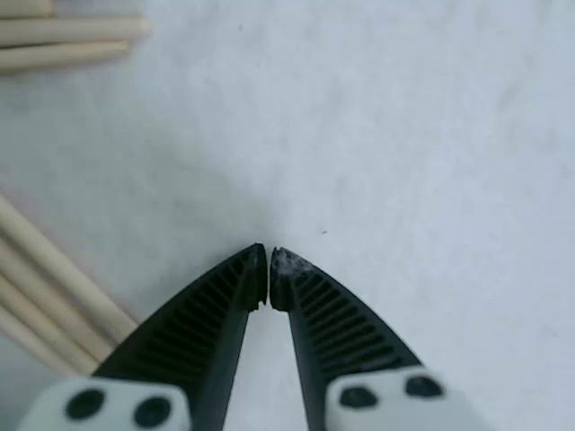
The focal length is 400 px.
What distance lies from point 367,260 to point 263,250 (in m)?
0.041

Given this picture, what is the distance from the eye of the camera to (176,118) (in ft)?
0.410

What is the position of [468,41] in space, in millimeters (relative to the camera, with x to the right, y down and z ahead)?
(58, -59, 138)

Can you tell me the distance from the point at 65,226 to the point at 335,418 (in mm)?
100

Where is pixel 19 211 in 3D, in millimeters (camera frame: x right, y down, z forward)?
(-83, -1, 122)

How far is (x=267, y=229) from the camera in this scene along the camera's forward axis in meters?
0.138

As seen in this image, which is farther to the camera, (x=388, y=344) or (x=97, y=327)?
(x=97, y=327)

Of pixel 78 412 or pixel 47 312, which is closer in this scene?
pixel 78 412

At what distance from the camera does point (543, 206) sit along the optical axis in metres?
0.157

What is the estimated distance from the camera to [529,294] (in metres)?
0.165

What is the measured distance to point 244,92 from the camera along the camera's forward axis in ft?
0.417

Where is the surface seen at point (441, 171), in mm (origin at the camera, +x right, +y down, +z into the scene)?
(52, -16, 146)

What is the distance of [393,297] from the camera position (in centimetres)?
15.5

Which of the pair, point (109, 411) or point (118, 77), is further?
point (118, 77)

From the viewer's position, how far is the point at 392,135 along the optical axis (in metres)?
0.139

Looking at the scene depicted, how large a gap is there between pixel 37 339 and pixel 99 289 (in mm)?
24

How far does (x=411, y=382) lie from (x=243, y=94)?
9.4cm

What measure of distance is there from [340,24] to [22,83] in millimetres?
95

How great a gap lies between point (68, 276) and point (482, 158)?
145mm

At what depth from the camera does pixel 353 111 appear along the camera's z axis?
0.443 feet

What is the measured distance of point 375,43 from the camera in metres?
0.132
